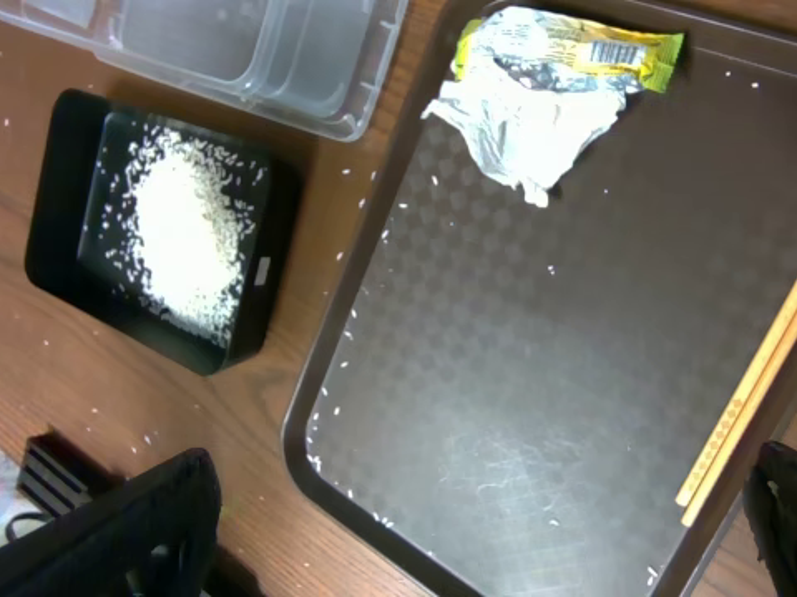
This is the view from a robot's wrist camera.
**If a curtain were drawn across the photo starting from the right edge, would the crumpled tissue near (528, 130) be hidden before the centre is?**
yes

**If the brown serving tray near (576, 382) slid sideways at a constant speed, which way, right or left, would get it out of the photo sooner?**
right

**If the image were cropped to keep only x >= width / 2, would the crumpled tissue near (528, 130) be cut out?**
no

